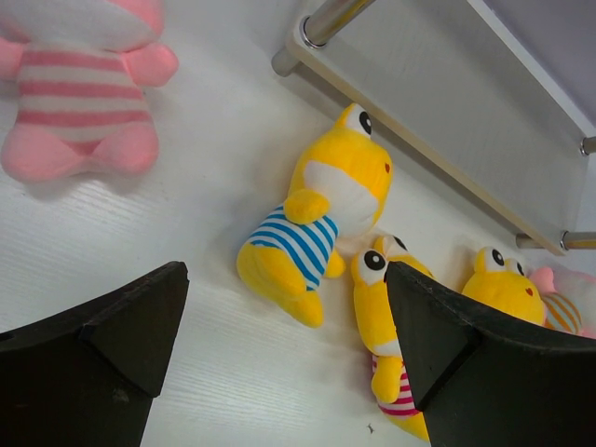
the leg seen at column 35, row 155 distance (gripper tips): 18.6 cm.
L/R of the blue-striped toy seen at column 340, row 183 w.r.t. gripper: Right.
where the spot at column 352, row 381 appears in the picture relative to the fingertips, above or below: Below.
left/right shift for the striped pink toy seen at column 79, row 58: Left: 13.0 cm.
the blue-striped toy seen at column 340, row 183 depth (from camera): 30.6 cm.
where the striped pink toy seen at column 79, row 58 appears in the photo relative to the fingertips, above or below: Above.
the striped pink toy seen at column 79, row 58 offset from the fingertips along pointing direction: 14.1 cm.
